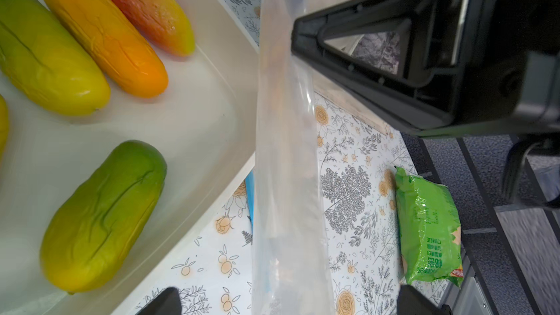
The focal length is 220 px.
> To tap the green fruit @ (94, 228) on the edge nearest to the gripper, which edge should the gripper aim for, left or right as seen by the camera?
right
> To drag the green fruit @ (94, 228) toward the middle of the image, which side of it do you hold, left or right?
right
